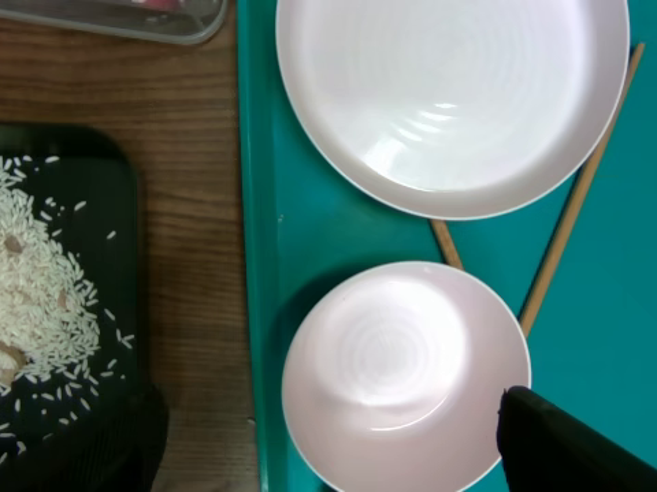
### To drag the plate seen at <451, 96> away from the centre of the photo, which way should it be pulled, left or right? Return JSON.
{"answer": "right"}

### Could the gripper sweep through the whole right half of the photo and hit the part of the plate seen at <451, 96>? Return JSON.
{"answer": "yes"}

